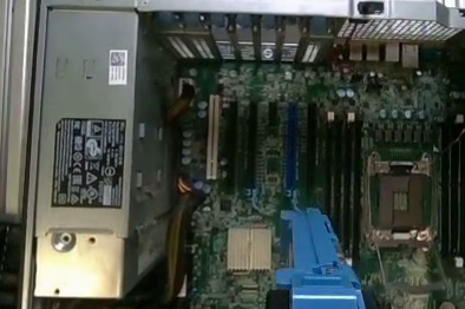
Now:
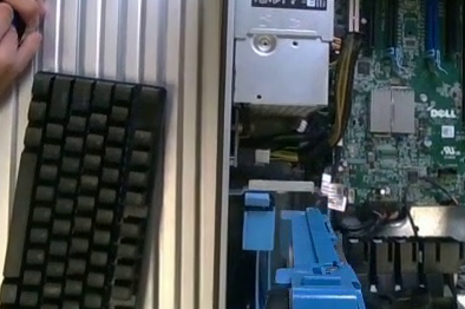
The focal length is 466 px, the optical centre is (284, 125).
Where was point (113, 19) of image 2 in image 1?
out of view
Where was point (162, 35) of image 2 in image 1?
hidden
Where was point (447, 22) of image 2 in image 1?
[308, 160]
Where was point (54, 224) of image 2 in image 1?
out of view
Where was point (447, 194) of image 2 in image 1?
out of view
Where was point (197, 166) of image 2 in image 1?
hidden
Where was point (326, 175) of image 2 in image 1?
out of view
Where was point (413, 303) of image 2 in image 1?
out of view
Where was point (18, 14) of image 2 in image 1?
out of view
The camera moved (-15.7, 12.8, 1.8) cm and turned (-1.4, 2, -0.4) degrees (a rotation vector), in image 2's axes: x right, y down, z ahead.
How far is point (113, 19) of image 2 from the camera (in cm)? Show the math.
In image 1: out of view, so can't triangulate
Depth: about 46.8 cm
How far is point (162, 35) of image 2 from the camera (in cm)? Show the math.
In image 1: hidden, so can't triangulate
Depth: about 47.1 cm
